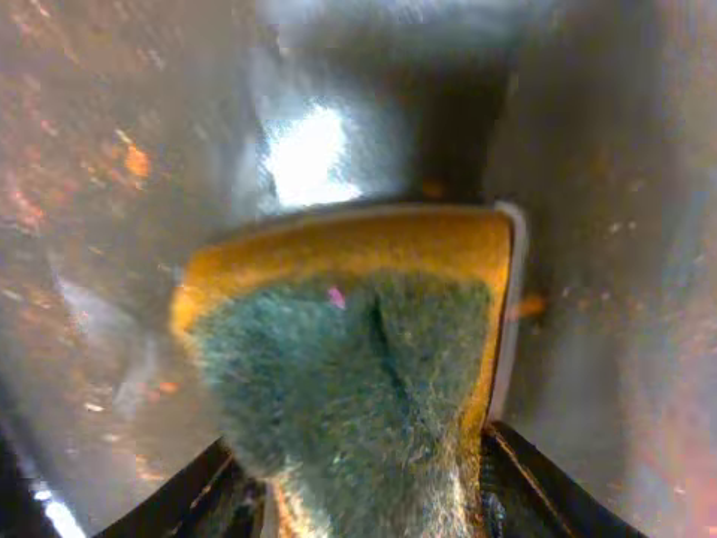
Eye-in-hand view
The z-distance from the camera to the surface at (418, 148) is 8.3 cm.
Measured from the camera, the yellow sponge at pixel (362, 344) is 7.3 cm away.
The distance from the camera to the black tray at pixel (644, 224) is 8.4 cm.
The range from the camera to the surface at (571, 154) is 8.1 cm.
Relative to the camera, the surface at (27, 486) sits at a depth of 11.5 cm.
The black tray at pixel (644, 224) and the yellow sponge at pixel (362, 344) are 5.5 cm apart.
